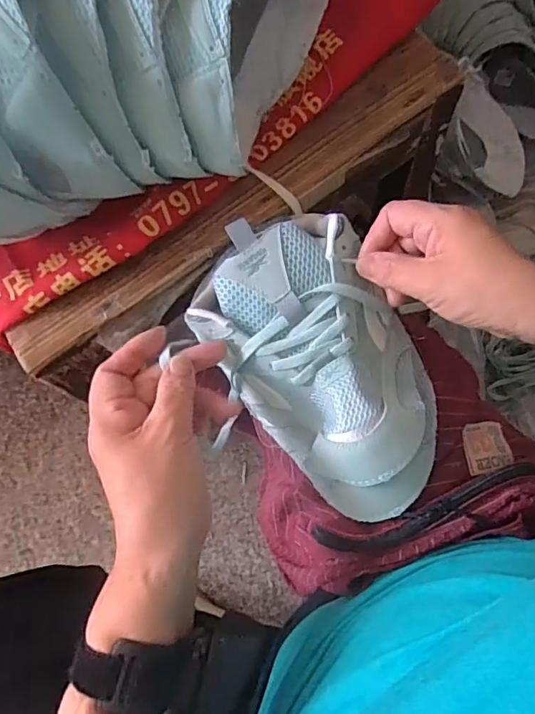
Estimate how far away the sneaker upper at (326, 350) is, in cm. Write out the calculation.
Edges: (233, 222), (413, 503)
Real span ≈ 24.7 cm
Apparent span = √((413 - 233)² + (503 - 222)²) = 334 px
Focal length ≈ 510 px
Distance from the camera = focal length × real span / apparent span = 510 × 24.7 / 334 = 37.7 cm
